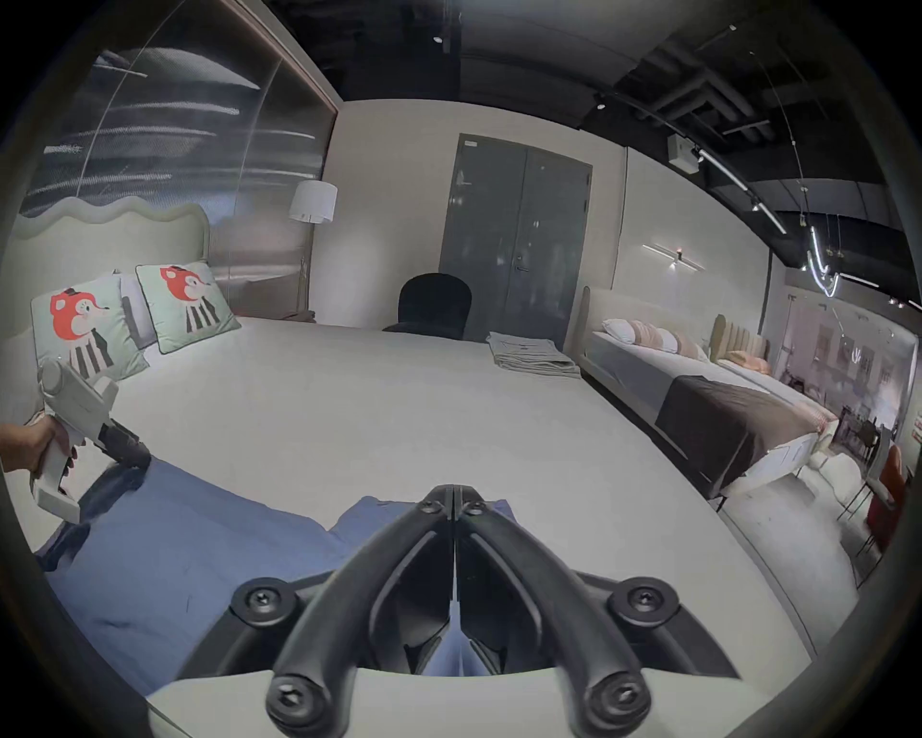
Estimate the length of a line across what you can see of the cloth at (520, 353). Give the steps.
Real span ≈ 29.8 cm
Endpoints: (491, 349), (572, 360)
Span in pixels = sqrt((572 - 491)^2 + (360 - 349)^2) = 82 px
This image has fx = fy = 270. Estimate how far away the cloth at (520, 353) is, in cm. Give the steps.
Distance = focal length * real span / span in pixels = 270 * 29.8 / 82 = 98.1 cm
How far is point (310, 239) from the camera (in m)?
2.273
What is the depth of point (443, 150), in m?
2.112
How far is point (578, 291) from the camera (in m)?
2.652
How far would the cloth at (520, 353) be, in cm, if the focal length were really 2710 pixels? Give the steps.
Distance = focal length * real span / span in pixels = 2710 * 29.8 / 82 = 984.9 cm
